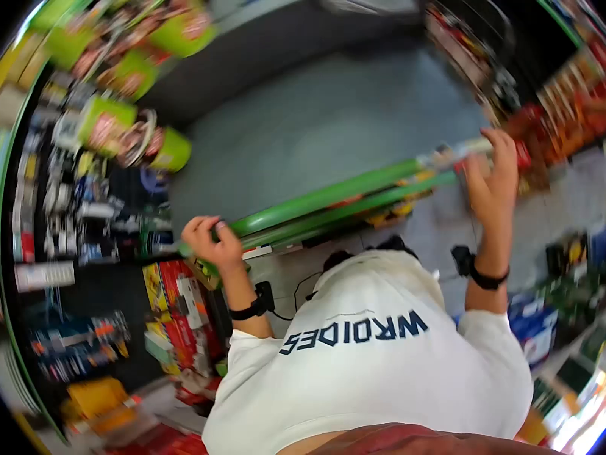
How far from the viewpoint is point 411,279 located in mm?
415

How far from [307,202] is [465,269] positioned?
1.045 feet

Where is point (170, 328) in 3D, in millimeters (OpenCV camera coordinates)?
(-864, 652, 1228)

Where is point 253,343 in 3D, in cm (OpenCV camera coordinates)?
(-9.8, 22.5, 40.8)

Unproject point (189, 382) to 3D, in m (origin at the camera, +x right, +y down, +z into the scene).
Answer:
(-0.790, 1.059, 1.199)

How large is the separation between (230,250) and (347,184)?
0.791 ft

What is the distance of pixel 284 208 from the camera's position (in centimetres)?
42.0

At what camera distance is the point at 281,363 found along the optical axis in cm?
27.8

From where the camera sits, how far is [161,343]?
1124 mm

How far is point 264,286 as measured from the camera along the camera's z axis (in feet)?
1.69

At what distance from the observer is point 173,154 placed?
41.5cm

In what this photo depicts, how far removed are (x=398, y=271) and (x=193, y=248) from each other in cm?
40.8

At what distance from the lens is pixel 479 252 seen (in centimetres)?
30.8

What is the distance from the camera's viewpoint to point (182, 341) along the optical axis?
1223 mm

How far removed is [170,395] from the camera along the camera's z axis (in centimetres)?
109.6
